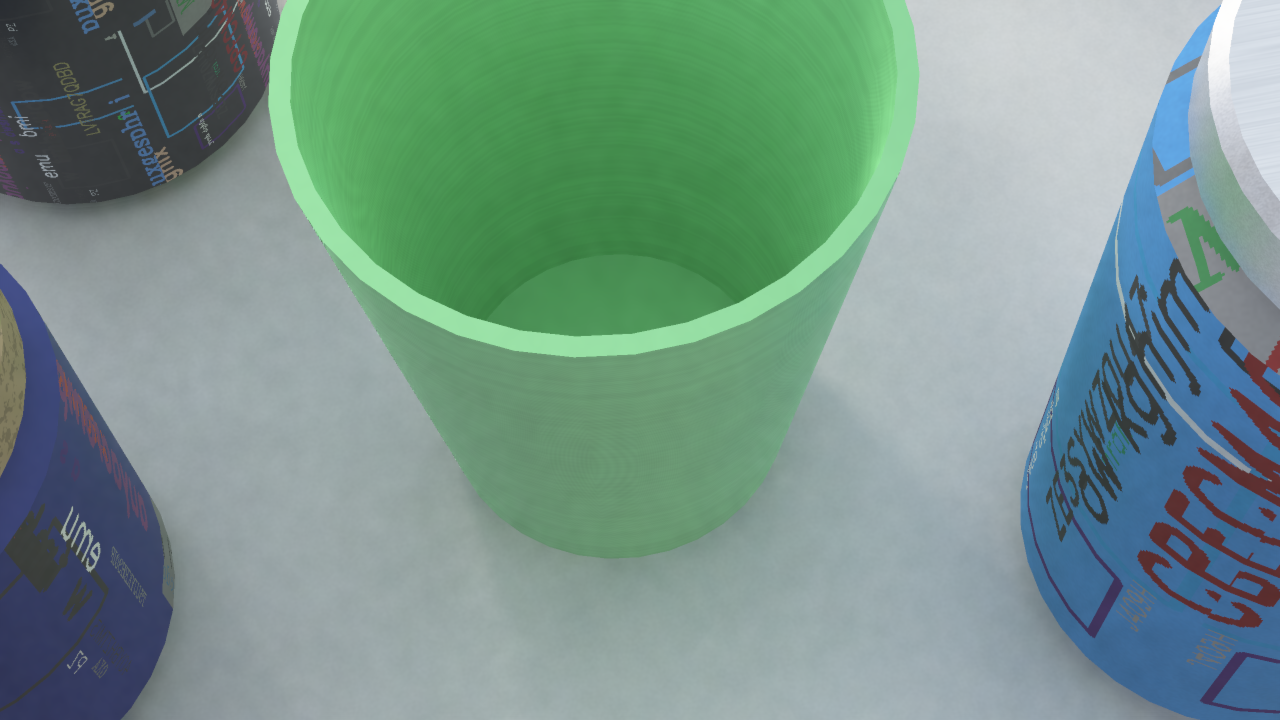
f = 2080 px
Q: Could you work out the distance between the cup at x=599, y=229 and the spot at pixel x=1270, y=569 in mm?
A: Approx. 146 millimetres.
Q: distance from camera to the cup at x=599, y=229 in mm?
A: Approx. 387 millimetres.
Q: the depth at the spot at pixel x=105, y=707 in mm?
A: Approx. 345 millimetres.
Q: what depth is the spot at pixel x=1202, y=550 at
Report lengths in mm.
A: Approx. 296 millimetres.
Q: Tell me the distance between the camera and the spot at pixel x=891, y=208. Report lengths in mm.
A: Approx. 401 millimetres.
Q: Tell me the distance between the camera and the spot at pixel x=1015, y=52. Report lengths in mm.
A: Approx. 417 millimetres.
